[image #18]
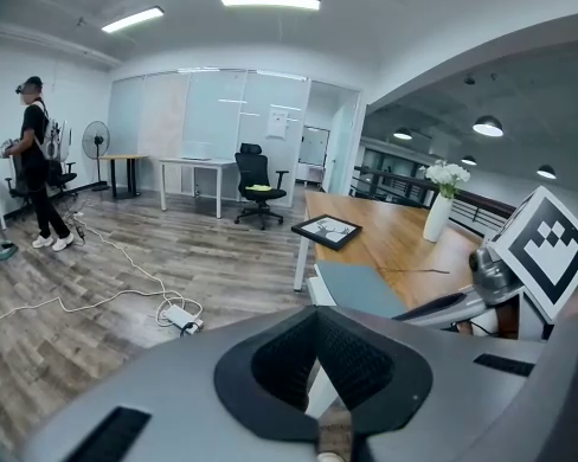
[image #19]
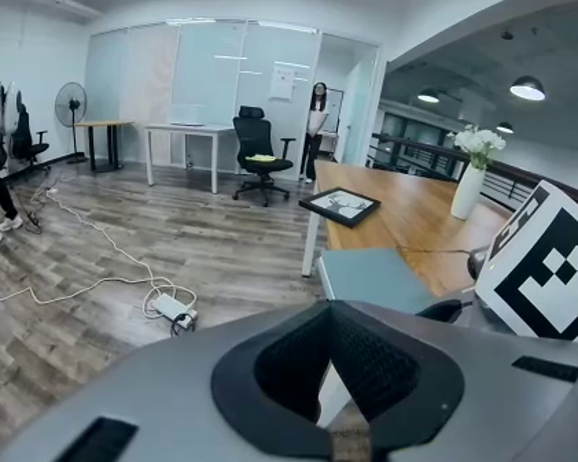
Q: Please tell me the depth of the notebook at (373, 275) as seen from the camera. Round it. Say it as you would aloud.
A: Thirty-one centimetres.
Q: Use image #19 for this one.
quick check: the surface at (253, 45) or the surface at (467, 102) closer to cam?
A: The surface at (253, 45).
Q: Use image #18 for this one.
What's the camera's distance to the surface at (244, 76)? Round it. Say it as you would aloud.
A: Two hundred forty-nine centimetres.
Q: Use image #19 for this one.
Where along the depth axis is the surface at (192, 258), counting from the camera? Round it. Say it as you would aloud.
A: One hundred forty-seven centimetres.
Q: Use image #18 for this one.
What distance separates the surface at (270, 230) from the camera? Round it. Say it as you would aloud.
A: Two hundred thirty centimetres.
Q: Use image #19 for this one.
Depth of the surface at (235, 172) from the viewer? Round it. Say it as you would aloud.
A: Three hundred fifteen centimetres.
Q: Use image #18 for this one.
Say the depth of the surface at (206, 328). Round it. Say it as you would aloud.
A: Ninety-eight centimetres.
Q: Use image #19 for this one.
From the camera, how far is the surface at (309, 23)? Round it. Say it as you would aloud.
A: Two hundred ten centimetres.
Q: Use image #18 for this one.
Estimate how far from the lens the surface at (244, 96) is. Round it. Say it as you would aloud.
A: Two hundred sixty-two centimetres.
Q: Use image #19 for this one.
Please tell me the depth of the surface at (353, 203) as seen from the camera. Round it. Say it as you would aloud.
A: Fifty-five centimetres.
